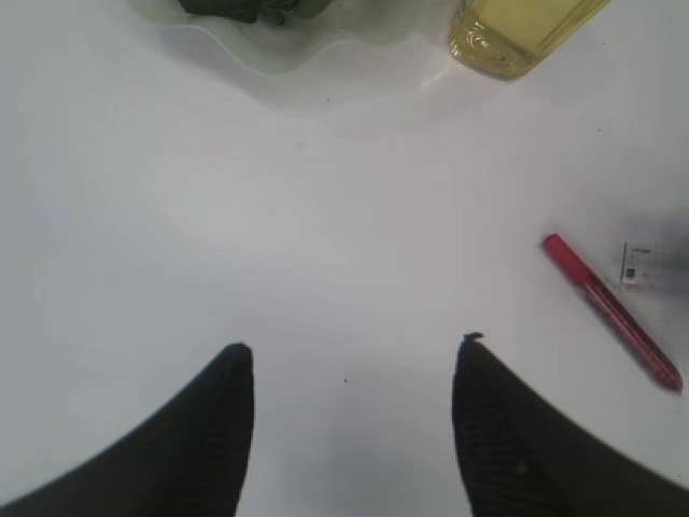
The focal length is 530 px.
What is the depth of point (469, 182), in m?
0.341
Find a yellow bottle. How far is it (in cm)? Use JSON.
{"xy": [501, 38], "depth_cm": 32.1}
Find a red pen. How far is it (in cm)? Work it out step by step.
Location: (579, 274)
Edges: (547, 237), (681, 392)
Size in pixels = sqrt((681 - 547)**2 + (392 - 237)**2) = 205 px
Actual size ~ 13.3 cm
Depth = focal length * actual size / size in pixels = 530 * 13.3 / 205 = 34.4 cm
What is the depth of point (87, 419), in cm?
30.5
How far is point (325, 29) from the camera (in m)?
0.327
